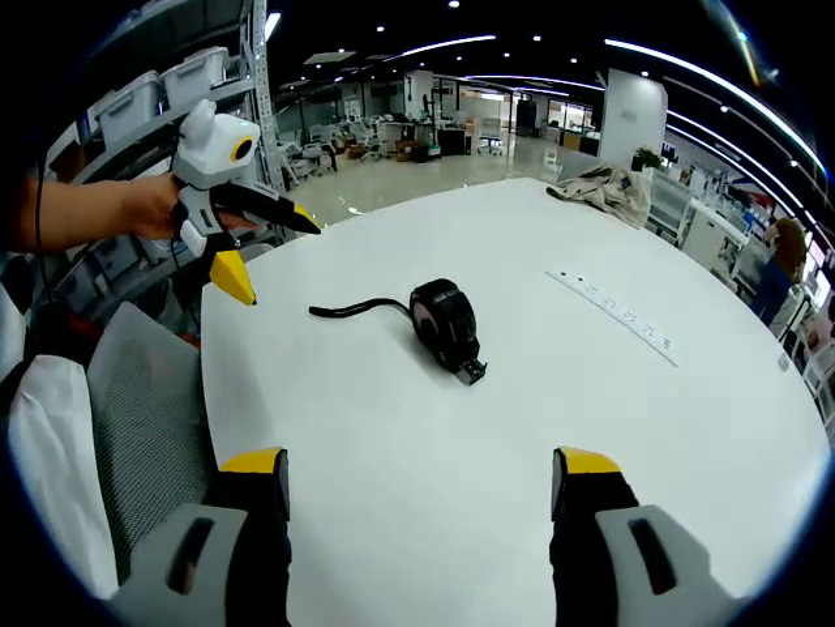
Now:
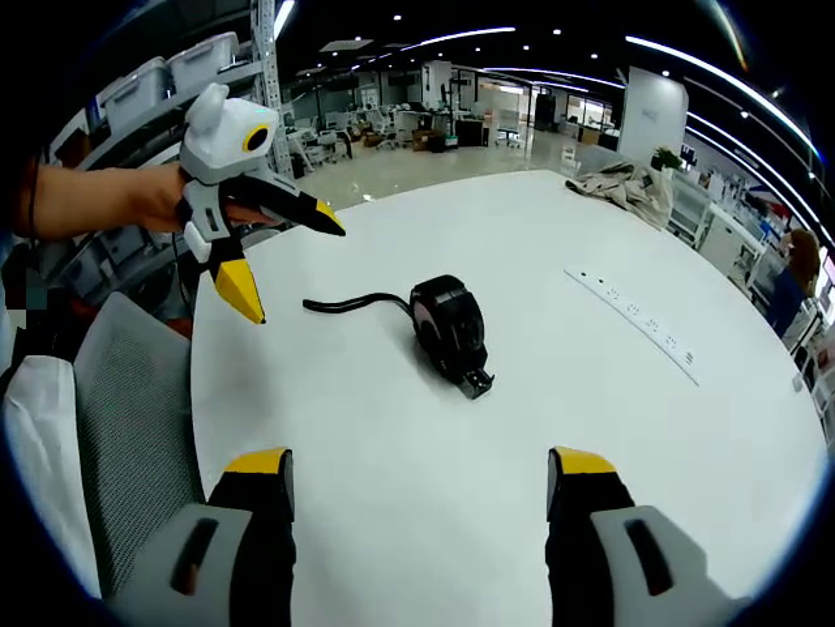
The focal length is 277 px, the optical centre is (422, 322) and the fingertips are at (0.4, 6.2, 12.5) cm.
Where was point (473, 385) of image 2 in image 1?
[468, 372]
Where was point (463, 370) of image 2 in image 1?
[460, 360]
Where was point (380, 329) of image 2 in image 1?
[381, 331]
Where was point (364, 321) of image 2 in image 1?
[366, 324]
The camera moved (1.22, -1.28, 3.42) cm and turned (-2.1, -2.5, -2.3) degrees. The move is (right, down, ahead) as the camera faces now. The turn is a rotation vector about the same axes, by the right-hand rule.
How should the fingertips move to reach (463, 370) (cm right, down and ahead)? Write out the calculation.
Match in image 1: (460, 360)
Lens distortion: small
Corrected for the turn = (460, 360) rotated by (2.1, 2.5, 2.3) degrees = (471, 352)
Disparity in y = 352 − 370 = -18 px
Pixels from centre = 352 − 322 = 30 px
Depth = (focal length × move down − pixels from centre × move ahead) ÷ disparity = (277 × (-1.28) − 30 × 3.42) ÷ (-18) = (-354.56 − 102.6) ÷ (-18) = -457.16 ÷ (-18) = 25.4 cm
Right of the camera = (x − centre x) × depth ÷ focal length = (463 − 422) × 25.4 ÷ 277 = 3.8 cm
Down from the camera = (y − centre y) × depth ÷ focal length = (370 − 322) × 25.4 ÷ 277 = 4.4 cm
From the fingertips = (right, down, depth) − fingertips = (3.8, 4.4, 25.4) − (0.4, 6.2, 12.5) = (3.4, -1.8, 12.9) cm
Between the fingers? no
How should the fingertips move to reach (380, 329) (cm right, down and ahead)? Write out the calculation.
Match in image 1: (381, 331)
Lens distortion: small
Corrected for the turn = (381, 331) rotated by (2.1, 2.5, 2.3) degrees = (393, 319)
Disparity in x = 393 − 380 = 13 px
Pixels from centre = 393 − 422 = -29 px
Depth = (focal length × move right − pixels from centre × move ahead) ÷ disparity = (277 × 1.22 − (-29) × 3.42) ÷ 13 = (337.94 − (-99.18)) ÷ 13 = 437.12 ÷ 13 = 33.6 cm
Right of the camera = (x − centre x) × depth ÷ focal length = (380 − 422) × 33.6 ÷ 277 = -5.1 cm
Down from the camera = (y − centre y) × depth ÷ focal length = (329 − 322) × 33.6 ÷ 277 = 0.8 cm
From the fingertips = (right, down, depth) − fingertips = (-5.1, 0.8, 33.6) − (0.4, 6.2, 12.5) = (-5.5, -5.4, 21.1) cm
Between the fingers? no
